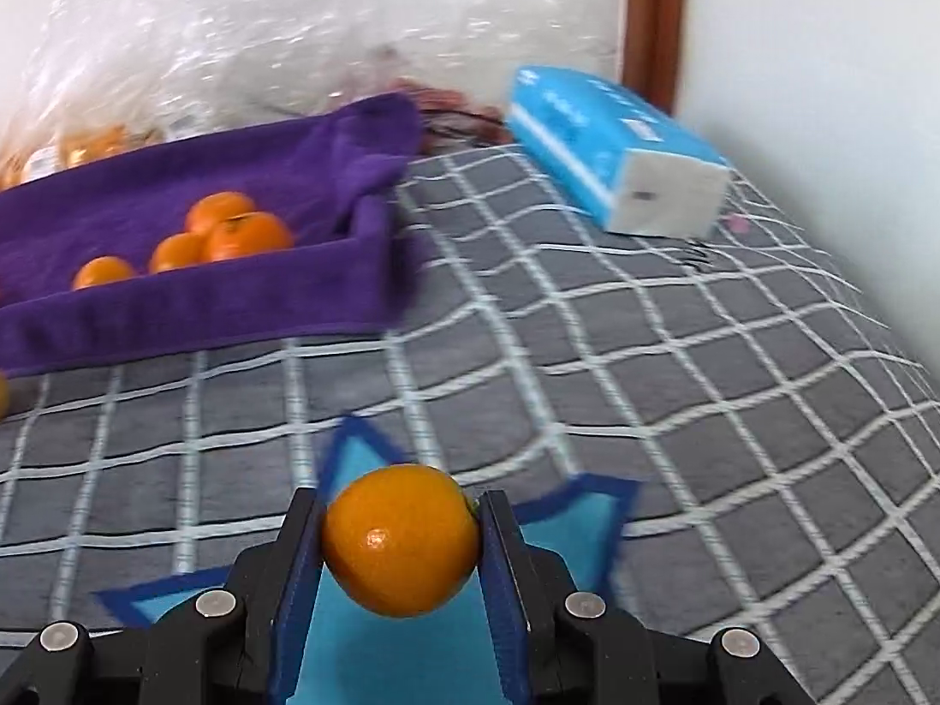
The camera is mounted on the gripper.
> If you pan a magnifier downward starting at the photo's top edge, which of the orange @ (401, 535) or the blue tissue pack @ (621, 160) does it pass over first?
the blue tissue pack
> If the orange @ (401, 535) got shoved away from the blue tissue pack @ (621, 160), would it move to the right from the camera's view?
no
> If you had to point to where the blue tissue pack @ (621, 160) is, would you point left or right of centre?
right
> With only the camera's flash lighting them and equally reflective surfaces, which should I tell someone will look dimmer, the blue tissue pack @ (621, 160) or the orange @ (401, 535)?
the blue tissue pack
